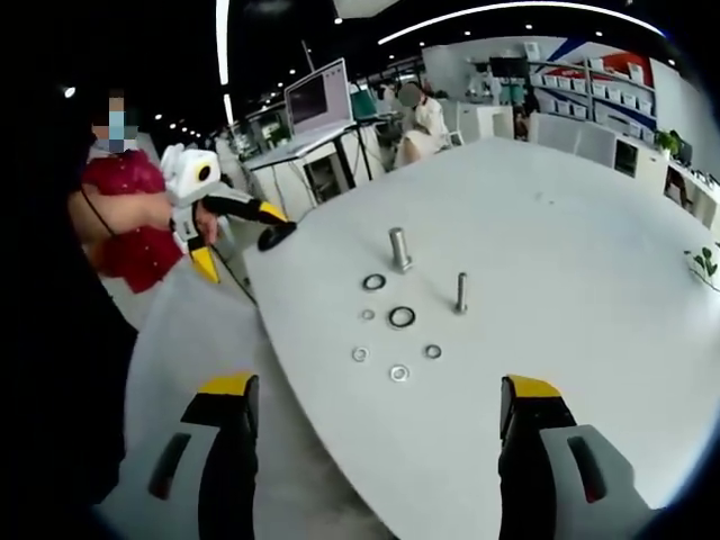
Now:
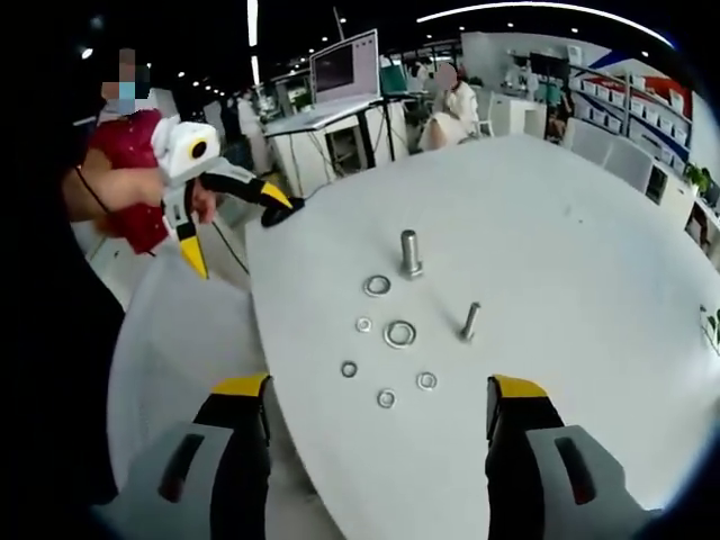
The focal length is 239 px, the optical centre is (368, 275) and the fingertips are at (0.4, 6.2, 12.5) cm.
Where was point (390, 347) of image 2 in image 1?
[393, 330]
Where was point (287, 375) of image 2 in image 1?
[302, 370]
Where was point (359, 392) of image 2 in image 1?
[371, 372]
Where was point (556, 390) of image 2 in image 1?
[553, 358]
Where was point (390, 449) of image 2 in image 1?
[408, 419]
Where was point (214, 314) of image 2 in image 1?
[226, 325]
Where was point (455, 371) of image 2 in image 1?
[456, 341]
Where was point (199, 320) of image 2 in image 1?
[212, 330]
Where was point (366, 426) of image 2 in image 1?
[382, 402]
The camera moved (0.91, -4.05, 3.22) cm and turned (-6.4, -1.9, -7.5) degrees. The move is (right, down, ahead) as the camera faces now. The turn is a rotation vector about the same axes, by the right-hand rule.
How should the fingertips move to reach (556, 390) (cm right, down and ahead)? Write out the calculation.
In image 1: (553, 358)
Lens distortion: too large to triangulate
Depth: about 16.8 cm
Right of the camera: about 19.5 cm
Down from the camera: about 12.0 cm
From the fingertips = (right, down, depth) - fingertips = (19.5, 12.0, 16.8) - (0.4, 6.2, 12.5) = (19.1, 5.8, 4.3) cm
Between the fingers? no
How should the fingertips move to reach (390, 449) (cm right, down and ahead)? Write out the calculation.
In image 1: (408, 419)
Lens distortion: too large to triangulate
Depth: about 17.4 cm
Right of the camera: about 2.1 cm
Down from the camera: about 15.7 cm
From the fingertips = (right, down, depth) - fingertips = (2.1, 15.7, 17.4) - (0.4, 6.2, 12.5) = (1.7, 9.5, 4.9) cm
Between the fingers? no
